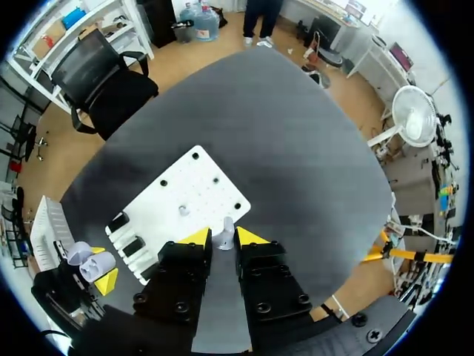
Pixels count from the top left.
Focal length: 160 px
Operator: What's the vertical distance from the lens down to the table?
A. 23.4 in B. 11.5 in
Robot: B
